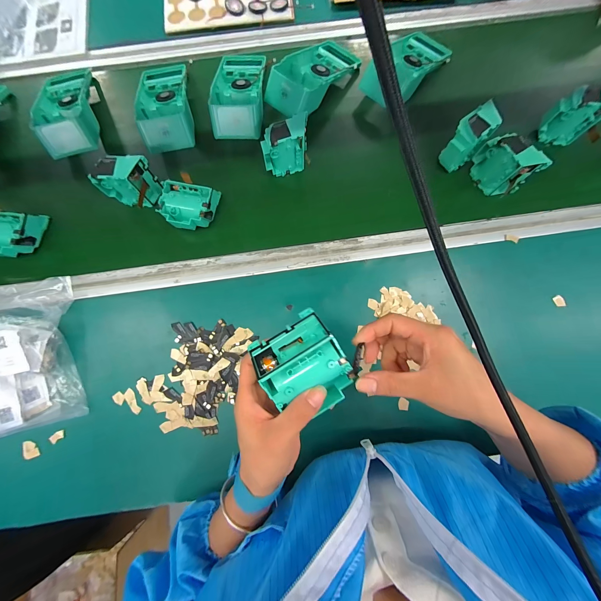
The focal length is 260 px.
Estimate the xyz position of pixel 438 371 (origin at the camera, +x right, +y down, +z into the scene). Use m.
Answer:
(0.111, 0.057, 0.211)

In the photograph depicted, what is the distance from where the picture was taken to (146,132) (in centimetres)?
42.0

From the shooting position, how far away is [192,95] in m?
0.502

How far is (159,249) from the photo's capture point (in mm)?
464

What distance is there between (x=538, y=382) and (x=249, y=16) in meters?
1.472

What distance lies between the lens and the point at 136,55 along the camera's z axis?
50.7 centimetres

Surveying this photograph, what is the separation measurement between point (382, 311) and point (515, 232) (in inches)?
10.07

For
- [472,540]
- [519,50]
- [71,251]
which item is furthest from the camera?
[519,50]

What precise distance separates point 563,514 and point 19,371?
562 mm

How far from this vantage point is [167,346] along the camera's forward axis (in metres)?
0.388

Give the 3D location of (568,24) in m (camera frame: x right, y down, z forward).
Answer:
(0.538, -0.555, 0.528)

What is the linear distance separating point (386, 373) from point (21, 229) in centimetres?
55.2

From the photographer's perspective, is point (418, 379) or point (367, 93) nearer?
point (418, 379)

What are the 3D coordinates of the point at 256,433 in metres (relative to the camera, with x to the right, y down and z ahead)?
(-0.038, 0.114, 0.225)

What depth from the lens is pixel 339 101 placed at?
473 mm

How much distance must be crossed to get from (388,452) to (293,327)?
165mm

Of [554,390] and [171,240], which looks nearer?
[171,240]

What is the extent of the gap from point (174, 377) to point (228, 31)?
0.643 m

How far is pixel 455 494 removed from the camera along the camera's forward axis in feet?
0.730

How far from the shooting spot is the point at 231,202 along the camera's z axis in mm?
478

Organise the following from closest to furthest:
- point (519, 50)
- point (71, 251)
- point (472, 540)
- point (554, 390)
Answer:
point (472, 540) < point (71, 251) < point (519, 50) < point (554, 390)

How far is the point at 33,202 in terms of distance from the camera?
1.519 feet

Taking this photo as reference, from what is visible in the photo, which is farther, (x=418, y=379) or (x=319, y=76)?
(x=319, y=76)
